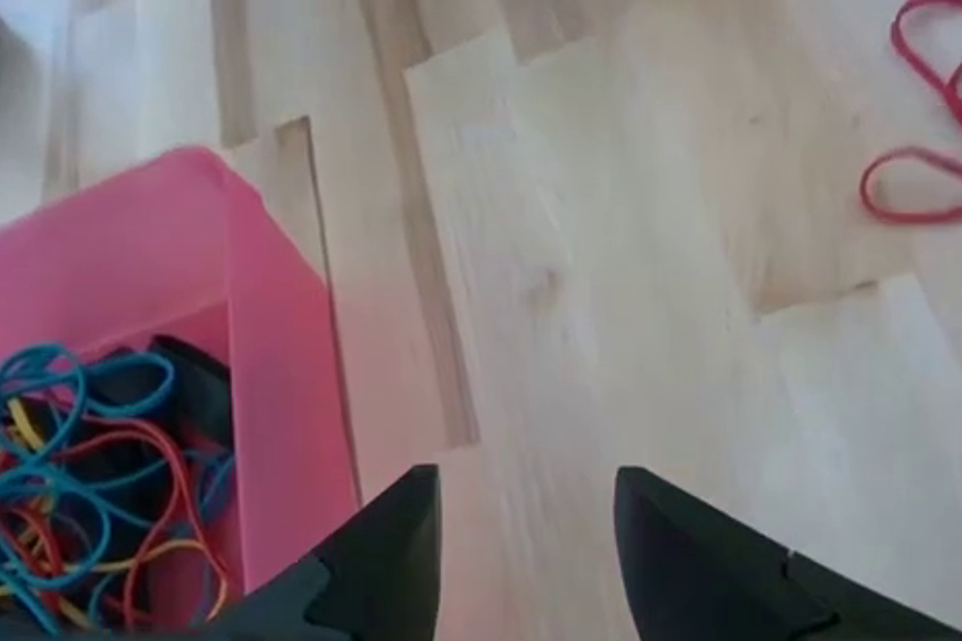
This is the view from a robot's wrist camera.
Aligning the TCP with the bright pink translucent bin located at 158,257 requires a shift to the left.
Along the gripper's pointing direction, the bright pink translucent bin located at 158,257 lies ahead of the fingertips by 0.139 m.
